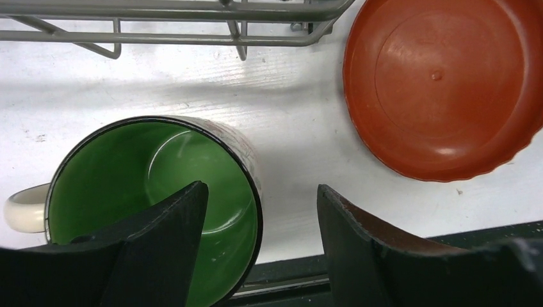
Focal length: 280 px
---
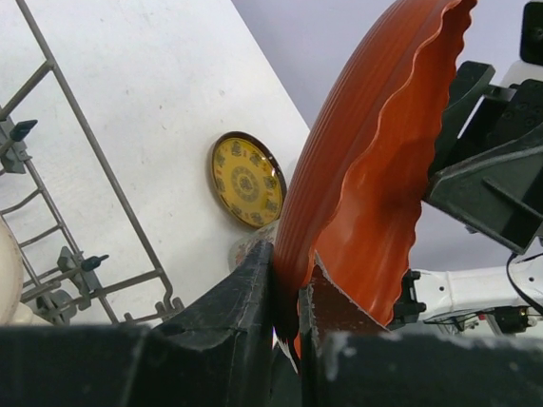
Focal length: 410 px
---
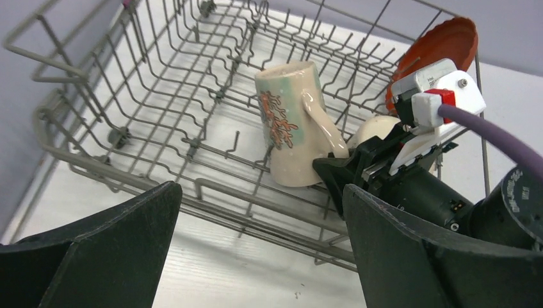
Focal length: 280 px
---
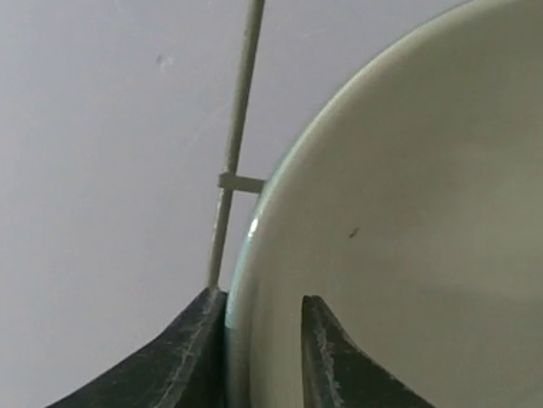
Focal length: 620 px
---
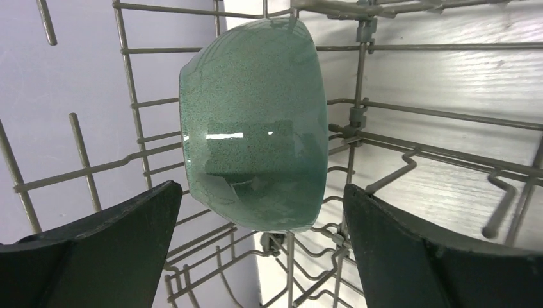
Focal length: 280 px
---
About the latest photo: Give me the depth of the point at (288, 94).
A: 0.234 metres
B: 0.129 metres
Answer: B
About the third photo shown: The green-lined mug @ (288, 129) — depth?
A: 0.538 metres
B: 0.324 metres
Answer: B
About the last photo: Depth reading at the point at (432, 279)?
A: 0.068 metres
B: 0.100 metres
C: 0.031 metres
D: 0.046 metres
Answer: A
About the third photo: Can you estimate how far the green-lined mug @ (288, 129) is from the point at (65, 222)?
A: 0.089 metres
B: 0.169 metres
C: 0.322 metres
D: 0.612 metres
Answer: C
